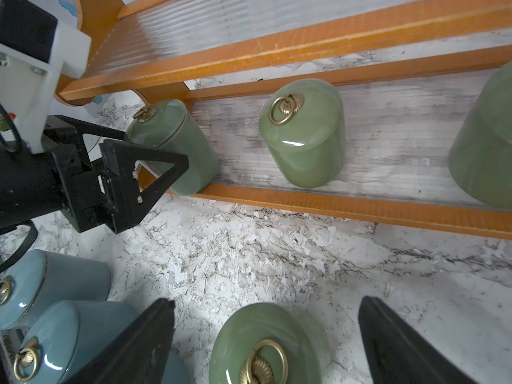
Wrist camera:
Q1. How do I reposition the tool tip sideways and up or down so it's aimed at the green canister at [265, 345] in inches?
A1. Right: 0.1 in, down: 1.4 in.

Q2. Give the depth of the green canister at [265, 345] relative to the camera. Use inches.
A2. 4.7 in.

